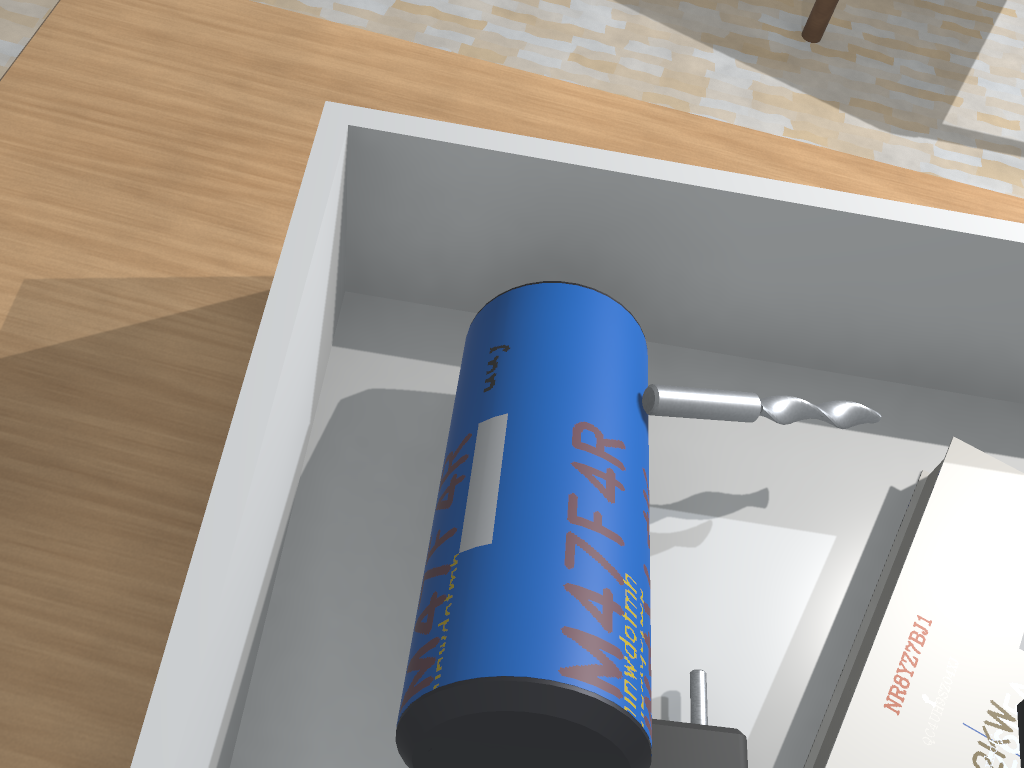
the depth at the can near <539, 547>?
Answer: The image puts the can near <539, 547> at a depth of 0.231 m.
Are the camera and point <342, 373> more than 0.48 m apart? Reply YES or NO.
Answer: NO
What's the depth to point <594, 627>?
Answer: From the viewpoint of this photo, point <594, 627> is 0.221 m away.
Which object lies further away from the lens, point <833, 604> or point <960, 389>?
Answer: Of point <833, 604> and point <960, 389>, the one with the larger depth is point <960, 389>.
